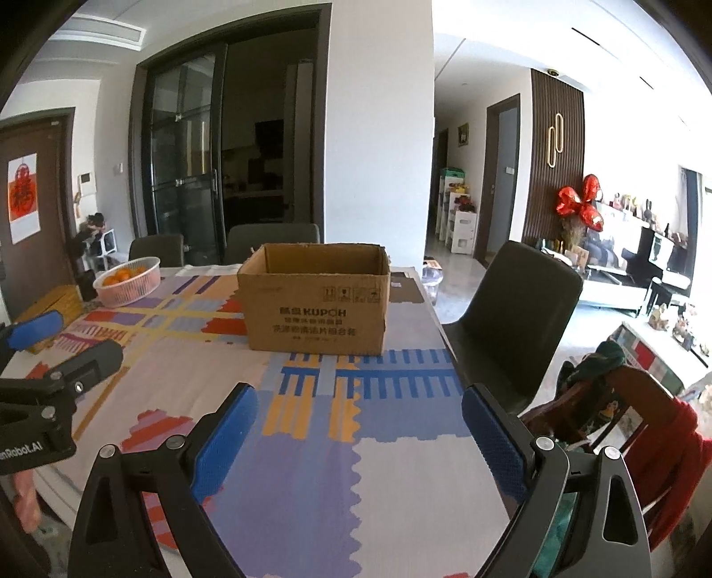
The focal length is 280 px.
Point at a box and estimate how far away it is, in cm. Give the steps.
Location: (305, 298)
Opposite edges: (238, 297), (388, 300)
Span in the image = sqrt((388 - 238)^2 + (300 - 297)^2) = 150 px
Physical span: about 23.2 cm
Depth = focal length * physical span / span in the image = 280 * 23.2 / 150 = 43.3 cm
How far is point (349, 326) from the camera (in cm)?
42.5
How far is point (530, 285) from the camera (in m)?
0.677
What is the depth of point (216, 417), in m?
0.080
